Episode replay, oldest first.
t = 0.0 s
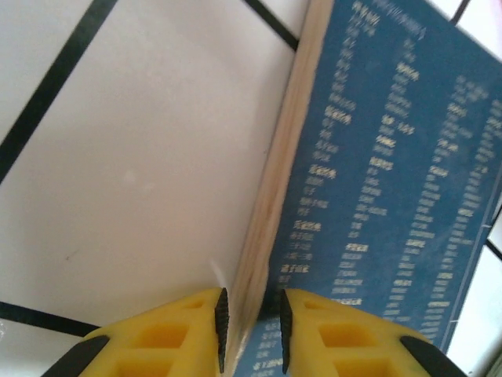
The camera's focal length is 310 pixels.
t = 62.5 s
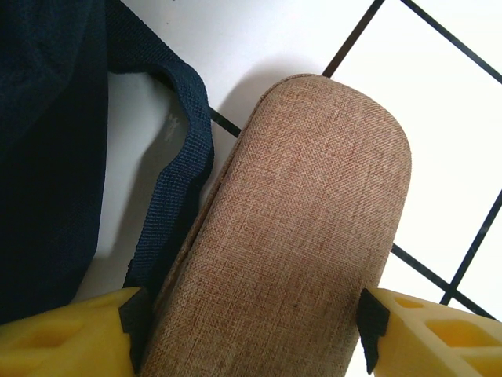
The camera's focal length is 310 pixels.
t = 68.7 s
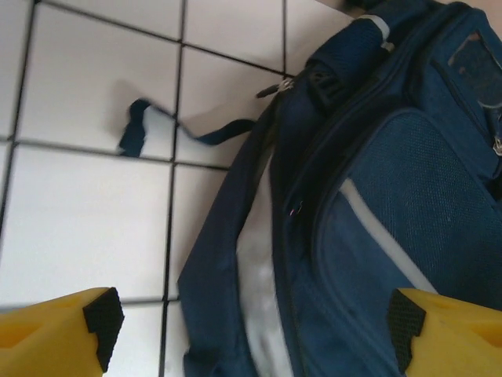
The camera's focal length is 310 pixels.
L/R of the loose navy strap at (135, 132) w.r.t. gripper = left
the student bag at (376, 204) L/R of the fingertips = right
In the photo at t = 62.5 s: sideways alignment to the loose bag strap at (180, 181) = left by 2.5 cm
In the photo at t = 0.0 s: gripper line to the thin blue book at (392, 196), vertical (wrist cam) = up by 2.1 cm
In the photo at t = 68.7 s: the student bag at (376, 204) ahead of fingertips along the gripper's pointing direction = 10.4 cm
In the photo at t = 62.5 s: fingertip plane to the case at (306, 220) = 0.9 cm
